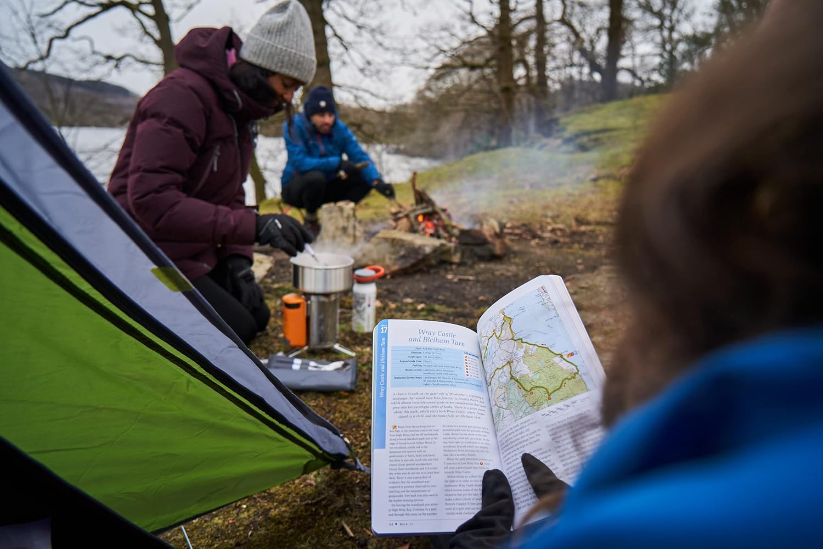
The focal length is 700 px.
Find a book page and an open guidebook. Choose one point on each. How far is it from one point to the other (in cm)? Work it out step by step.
Book page: at (541, 382), depth ≈ 69.3 cm
Open guidebook: at (480, 408), depth ≈ 72.7 cm
Gap across the image ≈ 6.6 cm
Depth gap = 72.7 - 69.3 = 3.4 cm
Total distance = √(gap across the image² + depth gap²) = √(6.6² + 3.4²) = 7.4 cm
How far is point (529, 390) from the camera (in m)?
0.697
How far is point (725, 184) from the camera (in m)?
0.440
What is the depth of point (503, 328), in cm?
73.2
